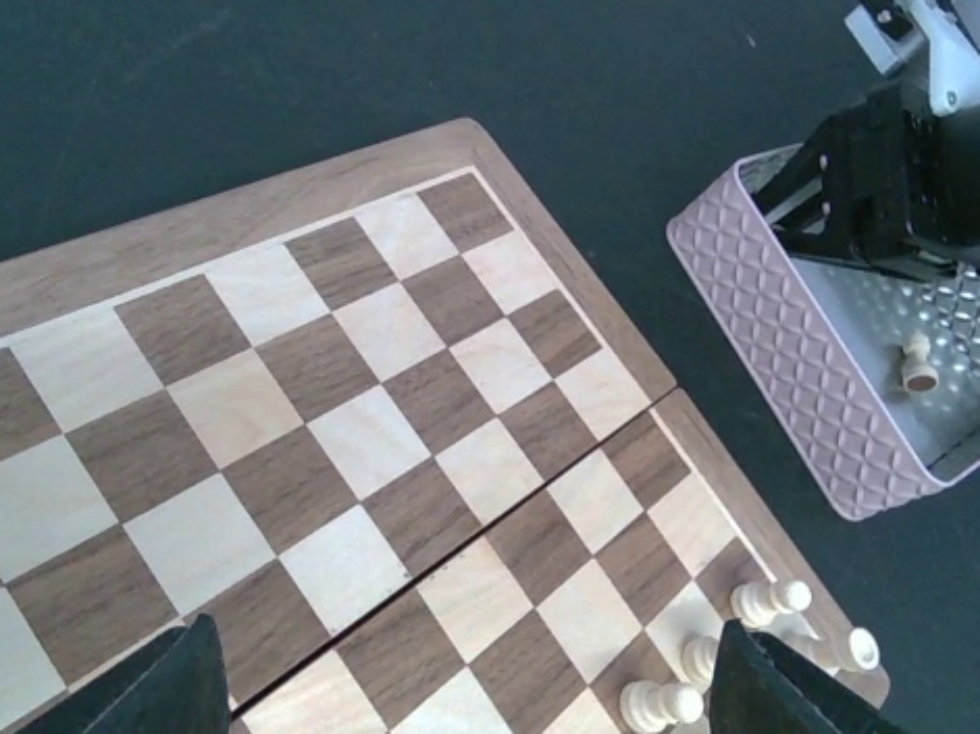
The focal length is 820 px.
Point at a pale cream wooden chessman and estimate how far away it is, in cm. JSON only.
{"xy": [762, 599], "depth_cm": 28.7}
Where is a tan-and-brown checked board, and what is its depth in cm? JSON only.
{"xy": [244, 406], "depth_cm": 24.7}
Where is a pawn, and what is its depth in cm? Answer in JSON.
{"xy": [652, 708], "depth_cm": 24.9}
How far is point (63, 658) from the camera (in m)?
0.199
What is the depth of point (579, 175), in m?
0.395
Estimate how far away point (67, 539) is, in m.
0.211
